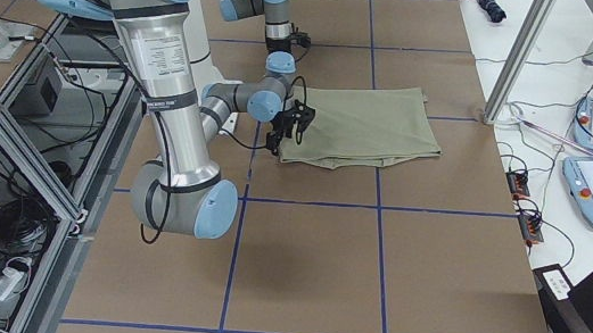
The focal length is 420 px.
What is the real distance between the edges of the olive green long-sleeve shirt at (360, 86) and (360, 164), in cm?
33.6
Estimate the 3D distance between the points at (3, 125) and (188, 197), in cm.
129.4
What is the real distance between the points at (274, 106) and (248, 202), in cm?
32.1
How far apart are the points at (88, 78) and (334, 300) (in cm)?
244.2
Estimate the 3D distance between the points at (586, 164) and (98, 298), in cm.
159.7
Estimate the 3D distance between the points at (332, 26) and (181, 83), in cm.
127.7
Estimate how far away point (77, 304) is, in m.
1.06
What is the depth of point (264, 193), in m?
1.26
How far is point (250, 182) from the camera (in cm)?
129.2
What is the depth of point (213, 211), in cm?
77.5
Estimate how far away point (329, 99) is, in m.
1.48
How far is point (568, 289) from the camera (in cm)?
108.8
